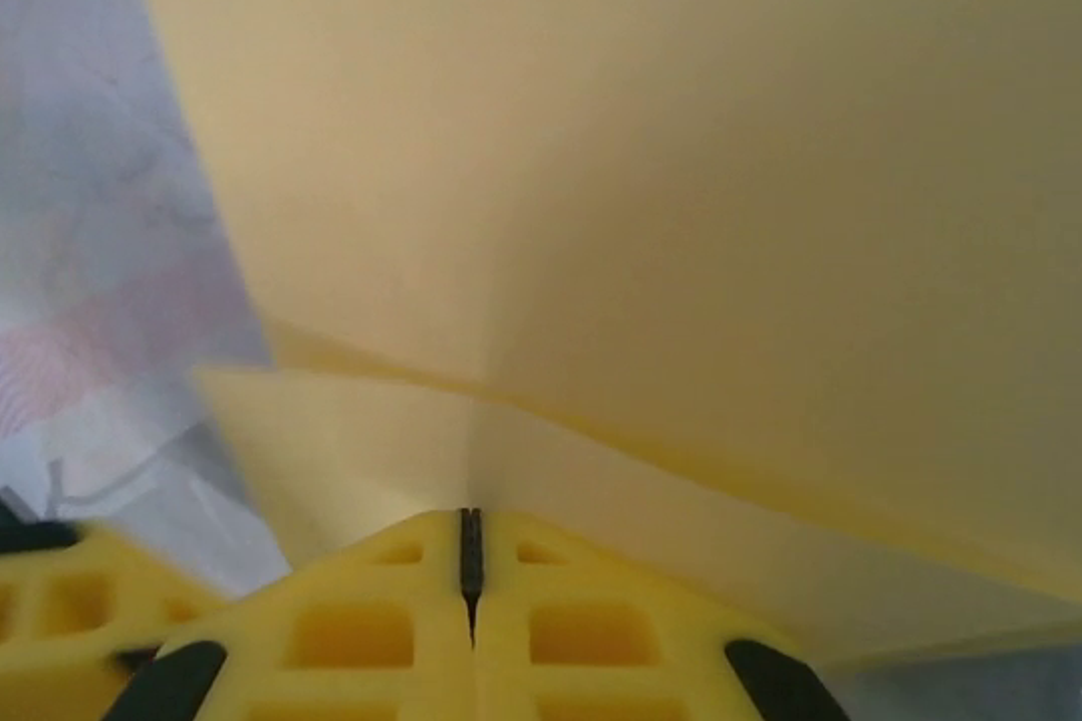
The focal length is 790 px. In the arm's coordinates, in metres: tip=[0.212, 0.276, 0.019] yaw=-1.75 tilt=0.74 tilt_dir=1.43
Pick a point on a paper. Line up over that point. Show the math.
Paper: pixel (663, 109)
Where the gripper would land: (526, 508)
Gap right in the picture ≈ 0.015 m
Gap up in the picture ≈ 0.054 m
Picture right, in the arm's axes = (cos(yaw), sin(yaw)) = (cos(-1.75), sin(-1.75)) = (-0.178, -0.984)
Picture up, in the arm's axes = (-sin(yaw), cos(yaw)) = (0.984, -0.178)
Move = gap right × picture right + gap up × picture up = 0.015 × (-0.178, -0.984) + 0.054 × (0.984, -0.178) = (0.050, -0.024) m
Goal = tip + move = (0.212, 0.276) + (0.050, -0.024) = (0.262, 0.252) m
Distance to move = √(0.050² + (-0.024)²) = 0.055 m
Lined up before the move (within 0.02 m)? 0.055 ≥ 0.02, so no
